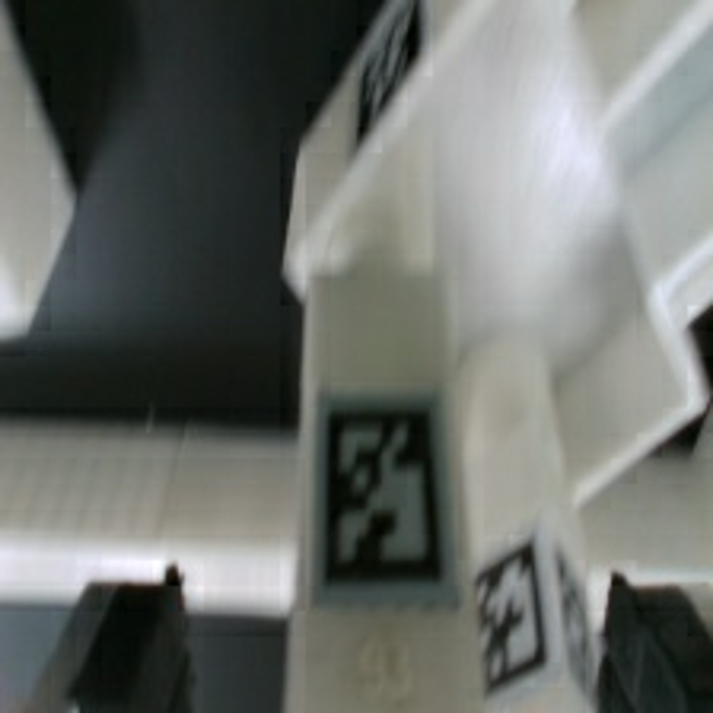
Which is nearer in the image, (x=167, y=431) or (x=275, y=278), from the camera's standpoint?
(x=275, y=278)

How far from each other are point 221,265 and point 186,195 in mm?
18

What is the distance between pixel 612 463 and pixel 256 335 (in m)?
0.122

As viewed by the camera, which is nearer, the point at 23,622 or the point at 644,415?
the point at 644,415

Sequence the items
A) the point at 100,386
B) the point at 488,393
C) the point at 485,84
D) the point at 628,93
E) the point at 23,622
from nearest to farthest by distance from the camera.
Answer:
1. the point at 628,93
2. the point at 485,84
3. the point at 488,393
4. the point at 100,386
5. the point at 23,622

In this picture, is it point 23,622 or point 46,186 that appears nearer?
point 46,186

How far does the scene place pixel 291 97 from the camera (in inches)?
5.70

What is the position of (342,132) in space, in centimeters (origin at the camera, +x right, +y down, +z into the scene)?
(-0.5, -3.2, 13.2)

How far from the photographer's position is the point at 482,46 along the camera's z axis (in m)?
0.133

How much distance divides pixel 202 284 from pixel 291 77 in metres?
0.058

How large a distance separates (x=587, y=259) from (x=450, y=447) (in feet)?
0.292

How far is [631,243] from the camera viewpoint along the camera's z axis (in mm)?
157

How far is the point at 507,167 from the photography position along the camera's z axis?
0.148 metres

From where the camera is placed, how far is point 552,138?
0.470ft

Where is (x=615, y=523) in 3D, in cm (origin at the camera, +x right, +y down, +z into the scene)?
(9.4, 3.6, 18.7)

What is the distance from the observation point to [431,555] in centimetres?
8.7

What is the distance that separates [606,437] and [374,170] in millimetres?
96

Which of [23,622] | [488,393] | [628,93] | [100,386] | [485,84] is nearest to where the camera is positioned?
[628,93]

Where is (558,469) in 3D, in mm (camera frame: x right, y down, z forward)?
(61, 21, 155)

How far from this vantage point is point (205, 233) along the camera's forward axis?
0.545 feet

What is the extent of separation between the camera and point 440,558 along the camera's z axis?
0.087 metres

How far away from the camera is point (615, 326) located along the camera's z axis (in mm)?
170

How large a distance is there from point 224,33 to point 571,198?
4.08 inches
